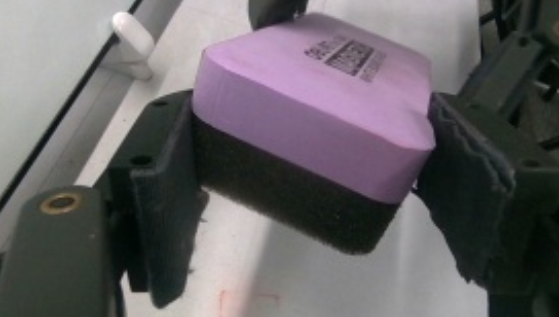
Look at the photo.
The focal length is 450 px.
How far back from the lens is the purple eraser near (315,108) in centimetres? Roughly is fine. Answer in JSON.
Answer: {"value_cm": 8}
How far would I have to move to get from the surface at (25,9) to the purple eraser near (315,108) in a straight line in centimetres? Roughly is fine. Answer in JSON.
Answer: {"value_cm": 15}
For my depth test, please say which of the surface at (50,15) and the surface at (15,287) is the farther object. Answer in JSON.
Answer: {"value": "surface at (50,15)"}
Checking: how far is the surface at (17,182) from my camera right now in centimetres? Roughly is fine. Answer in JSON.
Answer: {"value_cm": 16}
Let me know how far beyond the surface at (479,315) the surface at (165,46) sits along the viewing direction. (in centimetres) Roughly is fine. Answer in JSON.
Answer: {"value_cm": 5}
